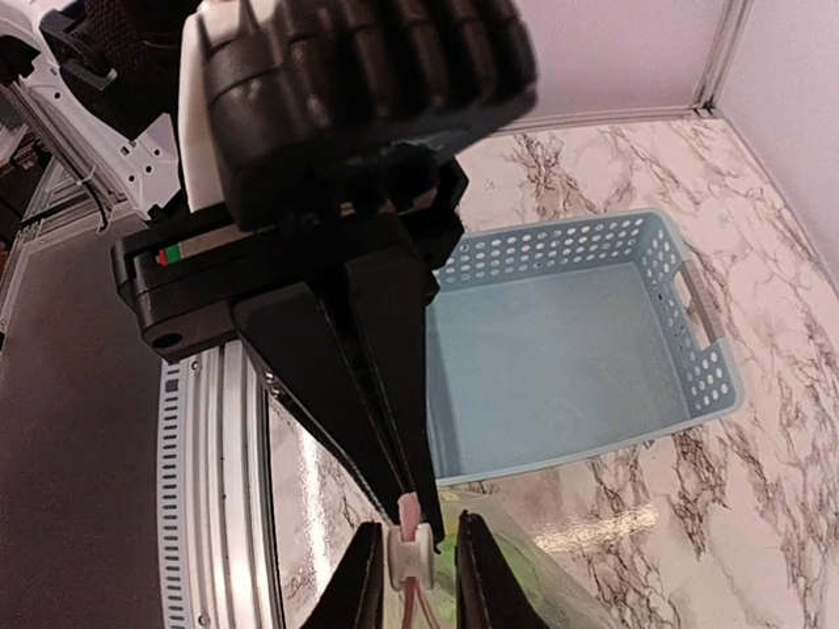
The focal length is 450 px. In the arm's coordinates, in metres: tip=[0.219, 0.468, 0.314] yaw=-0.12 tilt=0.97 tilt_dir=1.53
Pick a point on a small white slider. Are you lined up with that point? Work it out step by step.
Small white slider: at (410, 552)
Going straight down, the gripper lands at: (419, 540)
Error right in the picture ~ -0.003 m
Error up in the picture ~ -0.003 m
Picture right, in the arm's axes = (cos(yaw), sin(yaw)) = (cos(-0.12), sin(-0.12)) = (0.993, -0.120)
Picture up, in the arm's axes = (-sin(yaw), cos(yaw)) = (0.120, 0.993)
Move = error right * picture right + error up * picture up = -0.003 * (0.993, -0.120) + (-0.003) * (0.120, 0.993) = (-0.003, -0.003) m
New position = tip + move = (0.219, 0.468) + (-0.003, -0.003) = (0.216, 0.465) m
Distance to move = sqrt((-0.003)**2 + (-0.003)**2) = 0.004 m
Lined up (within 0.02 m)? 0.004 < 0.02, so yes
